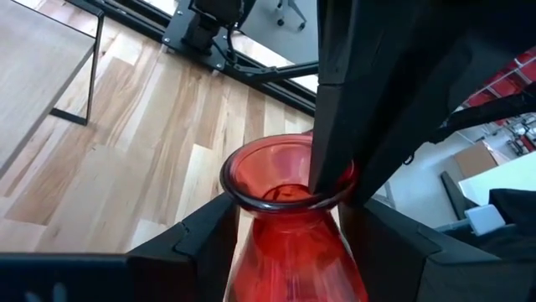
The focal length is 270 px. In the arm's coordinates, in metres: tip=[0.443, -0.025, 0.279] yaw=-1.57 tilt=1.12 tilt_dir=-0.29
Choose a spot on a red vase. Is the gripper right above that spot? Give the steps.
Red vase: at (296, 268)
Going straight down, the gripper lands at: (294, 200)
Gap right in the picture: about -0.006 m
Gap up in the picture: about -0.029 m
Picture right, in the arm's axes = (cos(yaw), sin(yaw)) = (cos(-1.57), sin(-1.57)) = (0.001, -1.000)
Picture up, in the arm's axes = (-sin(yaw), cos(yaw)) = (1.000, 0.001)
Move = gap right * picture right + gap up * picture up = -0.006 * (0.001, -1.000) + (-0.029) * (1.000, 0.001) = (-0.029, 0.006) m
Target = tip + move = (0.443, -0.025) + (-0.029, 0.006) = (0.414, -0.019) m
Distance to move = sqrt((-0.029)^2 + 0.006^2) = 0.030 m
Lined up (within 0.02 m)? 0.030 >= 0.02, so no
